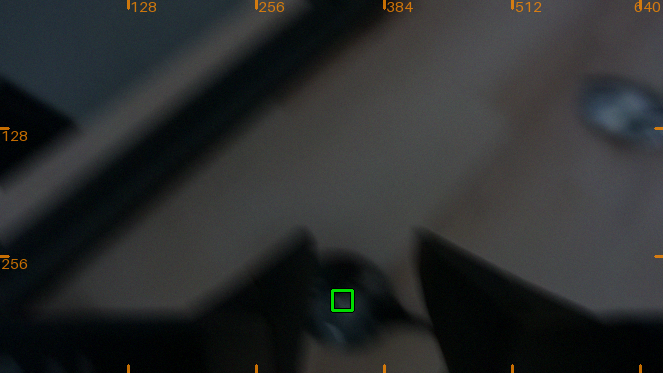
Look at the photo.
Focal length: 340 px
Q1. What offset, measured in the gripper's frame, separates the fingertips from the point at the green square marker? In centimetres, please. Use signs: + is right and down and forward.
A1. (-0.7, +2.9, +1.1)

